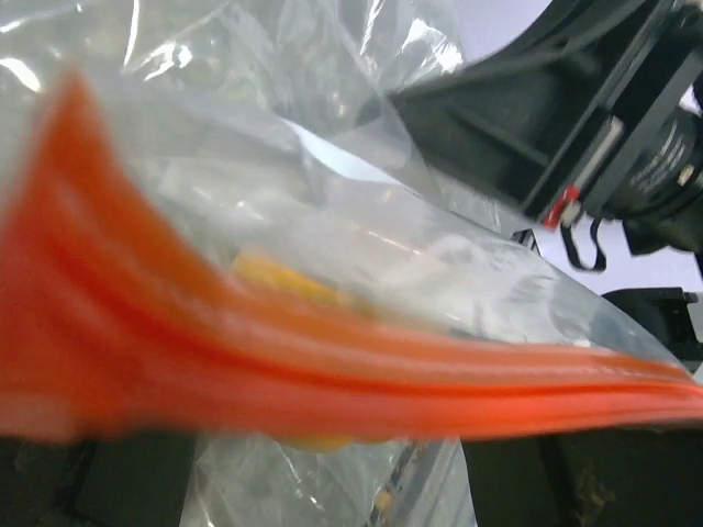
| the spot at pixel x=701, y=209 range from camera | 8.3 in |
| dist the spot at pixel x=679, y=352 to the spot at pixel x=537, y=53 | 11.2 in |
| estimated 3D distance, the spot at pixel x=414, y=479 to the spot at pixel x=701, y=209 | 8.1 in |
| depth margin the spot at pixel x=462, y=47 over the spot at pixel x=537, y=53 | 14.8 in |
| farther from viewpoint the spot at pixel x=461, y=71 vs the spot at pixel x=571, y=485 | the spot at pixel x=461, y=71 |
